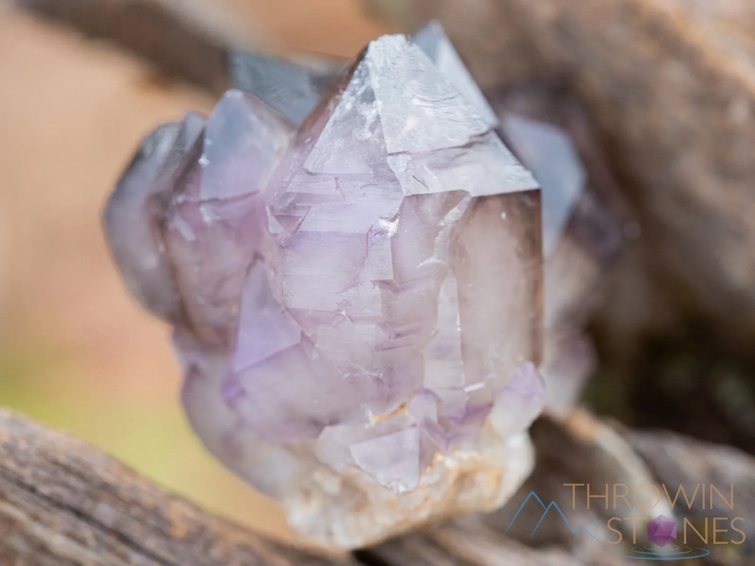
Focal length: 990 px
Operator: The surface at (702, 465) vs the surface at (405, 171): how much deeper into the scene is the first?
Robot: 3.0 cm.
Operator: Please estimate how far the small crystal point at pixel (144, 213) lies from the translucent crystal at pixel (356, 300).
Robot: 3.0 cm.
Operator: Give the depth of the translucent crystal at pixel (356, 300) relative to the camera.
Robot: 9.0 cm.
